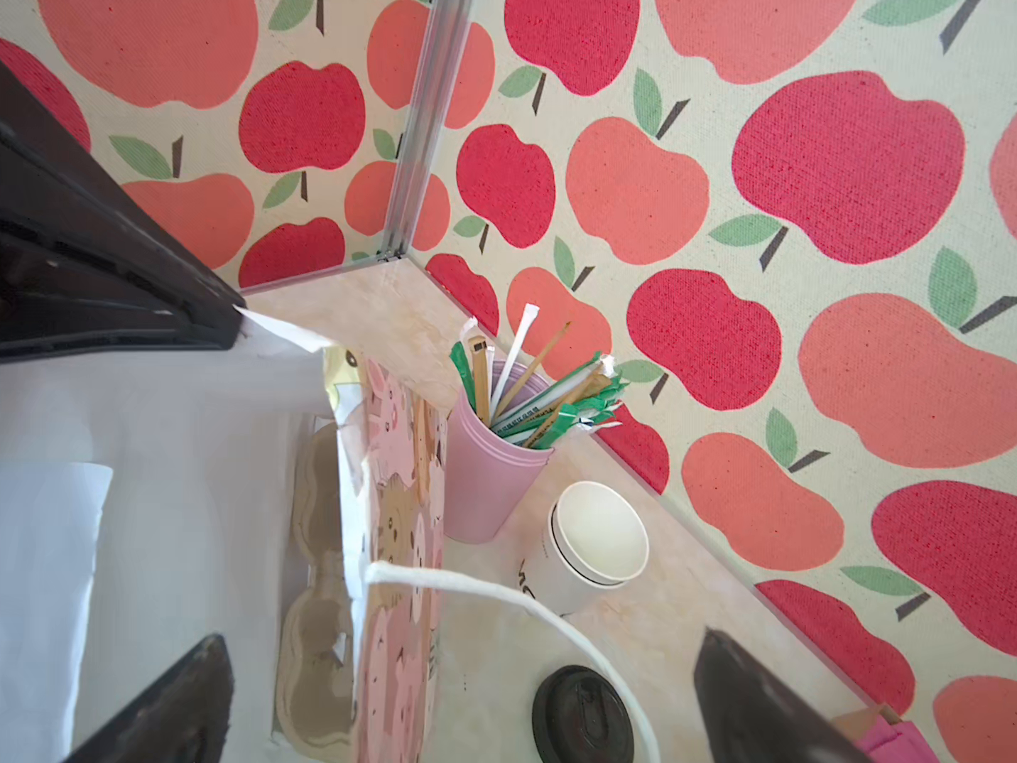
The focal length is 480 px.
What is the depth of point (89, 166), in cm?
11.8
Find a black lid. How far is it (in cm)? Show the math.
Location: (580, 721)
Edge pixels: (537, 749), (627, 714)
Span in the image = √((627 - 537)² + (749 - 714)²) = 97 px
Actual span ≈ 8.5 cm
Distance = focal length × actual span / span in the image = 480 × 8.5 / 97 = 42.1 cm
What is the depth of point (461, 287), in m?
0.818
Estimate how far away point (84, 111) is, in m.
0.457
